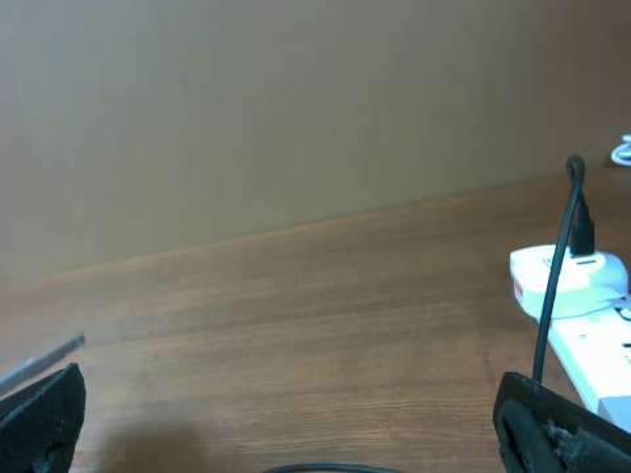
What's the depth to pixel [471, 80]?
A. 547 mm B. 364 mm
A. 547 mm
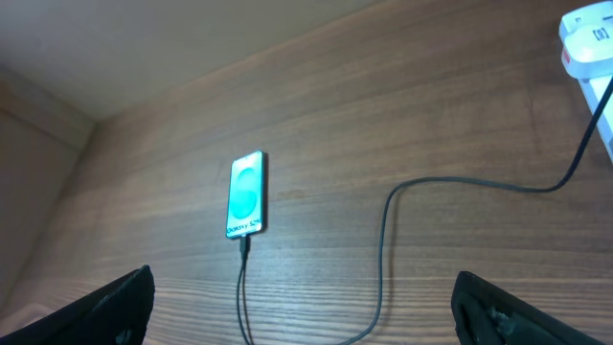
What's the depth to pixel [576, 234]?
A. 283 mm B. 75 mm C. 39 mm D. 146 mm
A. 283 mm
